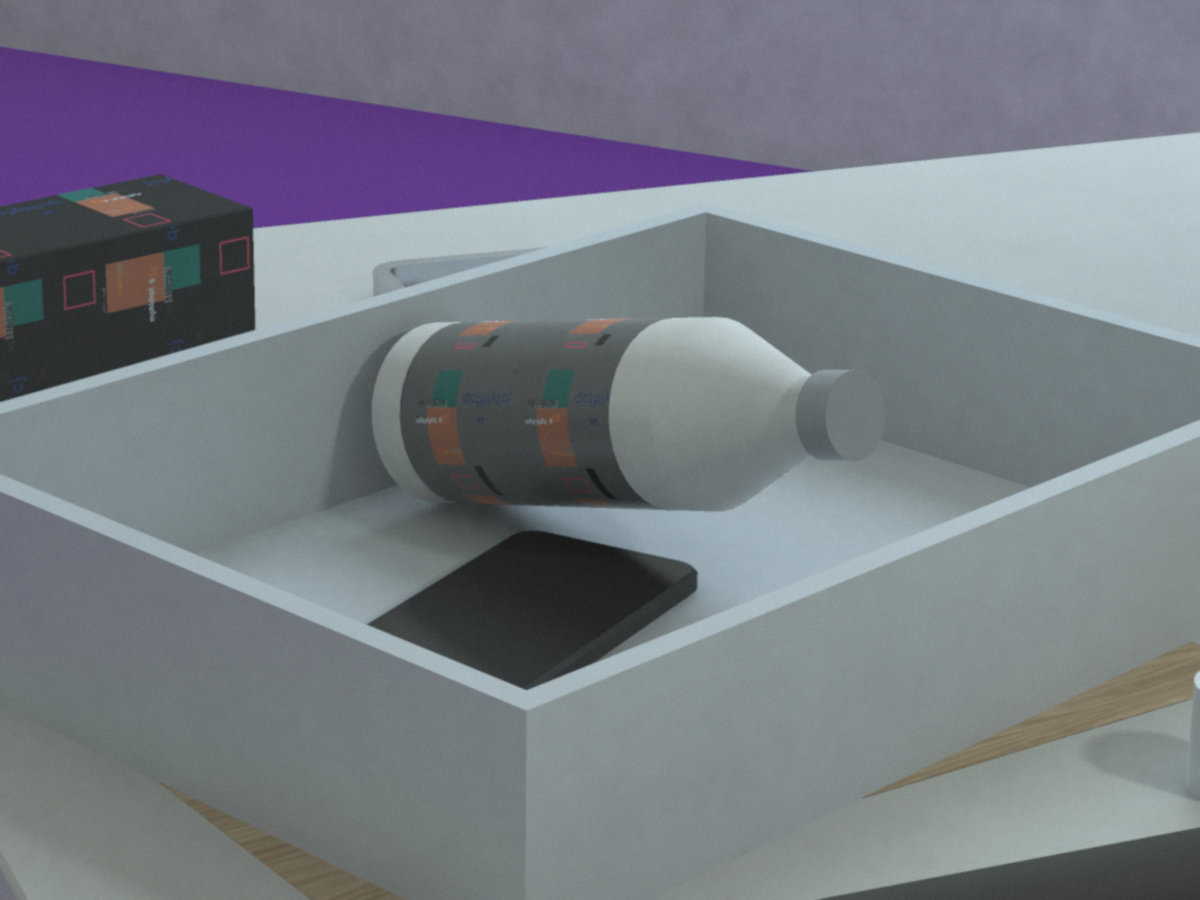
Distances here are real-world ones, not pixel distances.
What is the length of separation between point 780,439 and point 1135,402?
0.176 meters

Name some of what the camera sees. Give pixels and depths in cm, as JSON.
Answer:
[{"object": "bottle", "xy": [609, 413], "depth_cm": 118.7}]

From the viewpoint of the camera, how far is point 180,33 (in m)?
4.916

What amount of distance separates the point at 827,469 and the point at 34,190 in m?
3.154

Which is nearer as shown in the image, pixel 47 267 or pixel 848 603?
pixel 848 603

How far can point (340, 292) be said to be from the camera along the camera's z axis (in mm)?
1546

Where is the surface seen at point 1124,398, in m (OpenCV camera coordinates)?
(0.190, -0.019, 1.279)

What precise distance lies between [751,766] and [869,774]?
5.9cm

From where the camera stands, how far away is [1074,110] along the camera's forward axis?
4.303 metres

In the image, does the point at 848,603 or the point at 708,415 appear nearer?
the point at 848,603

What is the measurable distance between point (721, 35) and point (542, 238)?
2.917 m

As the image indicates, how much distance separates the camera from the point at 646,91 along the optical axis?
458.4 cm

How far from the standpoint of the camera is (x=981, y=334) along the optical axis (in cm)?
131.9

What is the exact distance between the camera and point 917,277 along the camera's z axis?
1.334m

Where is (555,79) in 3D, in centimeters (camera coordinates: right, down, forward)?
(-5.9, -48.8, 464.5)

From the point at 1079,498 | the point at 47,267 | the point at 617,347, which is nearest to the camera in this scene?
the point at 1079,498

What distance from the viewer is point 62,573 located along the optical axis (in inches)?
42.79

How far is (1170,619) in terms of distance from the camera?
1.177 m
